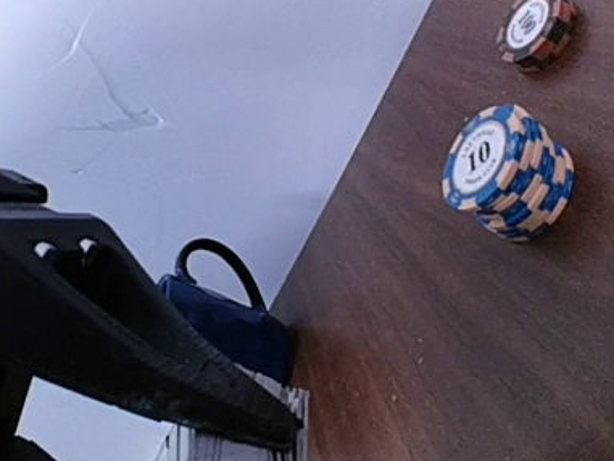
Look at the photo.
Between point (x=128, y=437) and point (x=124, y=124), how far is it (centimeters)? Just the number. 31
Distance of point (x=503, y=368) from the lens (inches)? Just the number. 7
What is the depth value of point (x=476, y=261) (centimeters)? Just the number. 21
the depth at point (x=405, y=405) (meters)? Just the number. 0.21
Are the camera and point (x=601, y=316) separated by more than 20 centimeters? no
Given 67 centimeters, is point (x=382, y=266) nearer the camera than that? yes
